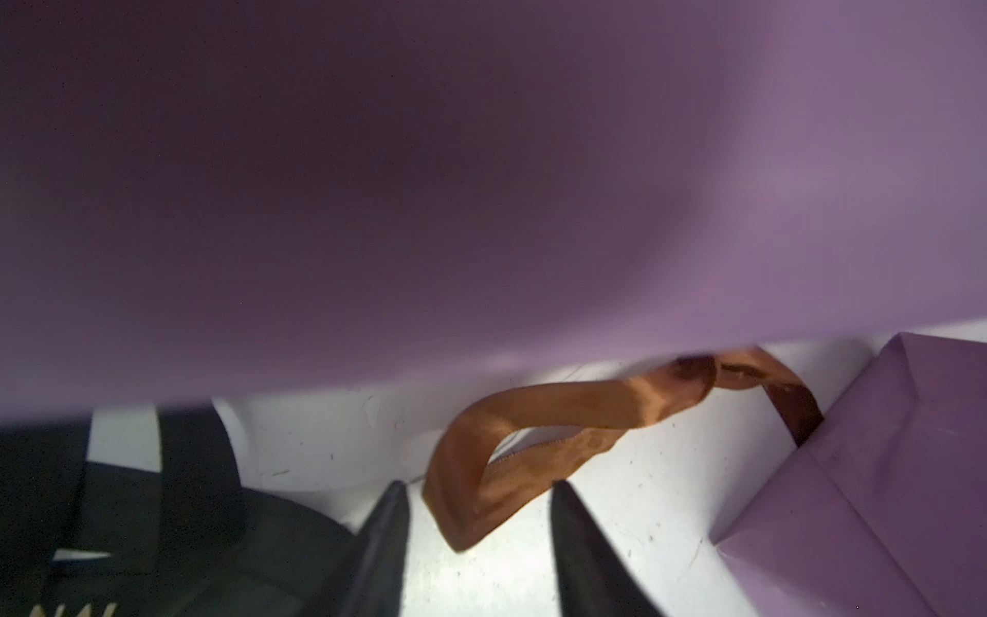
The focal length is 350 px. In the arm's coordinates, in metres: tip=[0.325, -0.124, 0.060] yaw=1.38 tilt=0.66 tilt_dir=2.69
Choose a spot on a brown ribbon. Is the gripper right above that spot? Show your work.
Brown ribbon: pixel (535, 411)
Where the gripper would land: (466, 460)
Offset right in the image ≈ 0.028 m
Offset up in the image ≈ 0.017 m
Image right, in the arm's axes = (cos(yaw), sin(yaw)) = (cos(1.38), sin(1.38)) = (0.190, 0.982)
Image up, in the arm's axes = (-sin(yaw), cos(yaw)) = (-0.982, 0.190)
Move = offset right · image right + offset up · image up = 0.028 · (0.190, 0.982) + 0.017 · (-0.982, 0.190) = (-0.011, 0.031) m
New position = tip + move = (0.325, -0.124) + (-0.011, 0.031) = (0.314, -0.093) m
Distance to move = √((-0.011)² + 0.031²) = 0.033 m
Lined up (within 0.02 m)? 0.033 ≥ 0.02, so no
